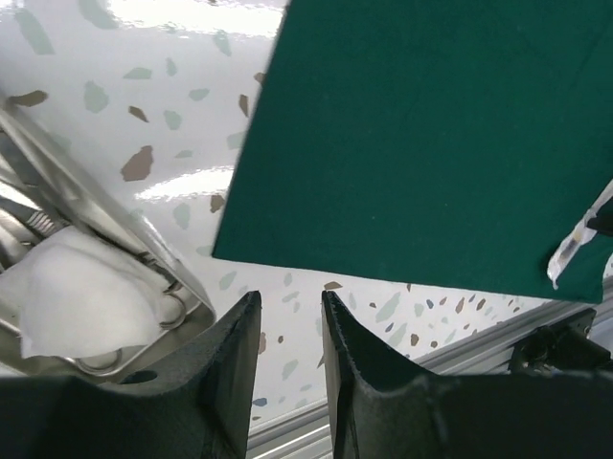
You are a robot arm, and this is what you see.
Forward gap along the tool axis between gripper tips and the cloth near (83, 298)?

1.5 cm

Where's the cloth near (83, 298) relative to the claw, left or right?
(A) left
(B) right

A

